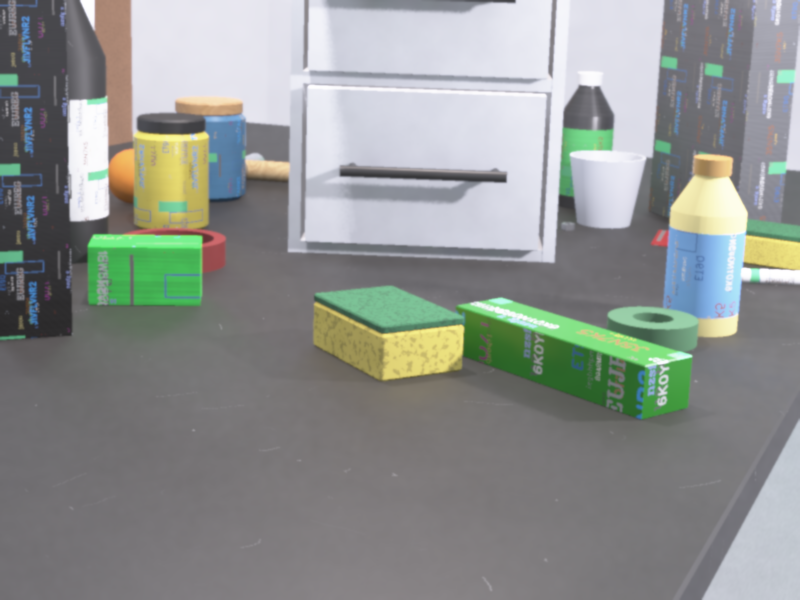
Which sits further from the lens, the sponge at 388,332 or the box at 145,270? Reply in plain English. The box is the more distant one.
Distance of the spot at 520,222 from camera < 3 m? yes
distance camera the spot at 775,274
Reply in plain English. 1.35 m or so.
what is distance between the bottle at 707,248 and the sponge at 388,332
Reply in plain English. Straight line: 0.29 m.
Tell me the distance from the viewpoint to the bottle at 707,248. Reply in plain English. Approximately 1.14 m.
